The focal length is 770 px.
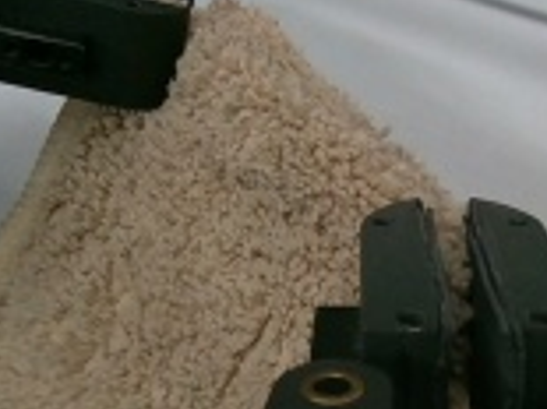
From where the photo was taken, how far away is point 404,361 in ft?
0.250

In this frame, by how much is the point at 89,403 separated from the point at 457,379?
0.101 m

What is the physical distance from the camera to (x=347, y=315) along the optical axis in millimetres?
94

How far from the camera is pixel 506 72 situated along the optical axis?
19.1cm

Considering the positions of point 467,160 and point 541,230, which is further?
point 467,160

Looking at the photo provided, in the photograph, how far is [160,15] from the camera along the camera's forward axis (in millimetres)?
160

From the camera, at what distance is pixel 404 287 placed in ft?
0.276

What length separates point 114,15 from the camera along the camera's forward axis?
16.0cm

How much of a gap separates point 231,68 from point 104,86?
0.028 m

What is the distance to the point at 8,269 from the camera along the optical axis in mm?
192

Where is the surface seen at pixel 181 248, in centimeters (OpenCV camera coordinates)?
(-1.8, 0.9, 16.4)

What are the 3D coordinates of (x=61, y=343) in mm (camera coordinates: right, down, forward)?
(-46, 31, 178)

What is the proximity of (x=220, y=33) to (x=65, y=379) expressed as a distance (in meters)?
0.082

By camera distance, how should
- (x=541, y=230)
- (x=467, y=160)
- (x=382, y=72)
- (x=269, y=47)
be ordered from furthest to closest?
(x=382, y=72) > (x=467, y=160) > (x=269, y=47) > (x=541, y=230)

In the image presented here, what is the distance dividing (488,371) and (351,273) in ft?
0.152

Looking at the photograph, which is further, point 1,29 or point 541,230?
point 1,29

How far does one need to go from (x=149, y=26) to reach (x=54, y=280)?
0.063 m

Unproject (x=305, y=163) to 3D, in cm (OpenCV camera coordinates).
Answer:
(0.6, -0.7, 13.9)

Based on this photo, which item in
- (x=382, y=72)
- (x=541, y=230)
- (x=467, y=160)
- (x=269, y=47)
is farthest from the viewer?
(x=382, y=72)

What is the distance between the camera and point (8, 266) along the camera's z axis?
19.2 cm

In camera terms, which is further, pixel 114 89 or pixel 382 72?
pixel 382 72

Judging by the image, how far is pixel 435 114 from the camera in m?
0.194

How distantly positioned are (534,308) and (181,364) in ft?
0.299
